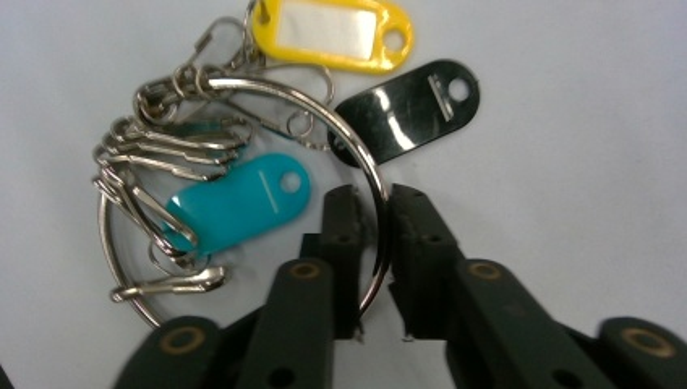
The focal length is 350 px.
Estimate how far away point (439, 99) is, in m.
0.10
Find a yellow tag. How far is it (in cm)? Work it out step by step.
Position in the image: (342, 34)
Edges: (255, 36), (412, 36)
Size in the image = 412 - 255 = 157 px
Actual size: about 4.6 cm
Distance from the camera = focal length * actual size / size in the image = 350 * 4.6 / 157 = 10.3 cm
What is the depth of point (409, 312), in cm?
7.5
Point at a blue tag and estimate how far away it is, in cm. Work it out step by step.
Position in the image: (238, 206)
Edges: (188, 226), (307, 175)
Size in the image = sqrt((307 - 188)^2 + (226 - 175)^2) = 129 px
Actual size: about 4.0 cm
Distance from the camera = focal length * actual size / size in the image = 350 * 4.0 / 129 = 10.9 cm
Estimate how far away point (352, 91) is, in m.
0.11
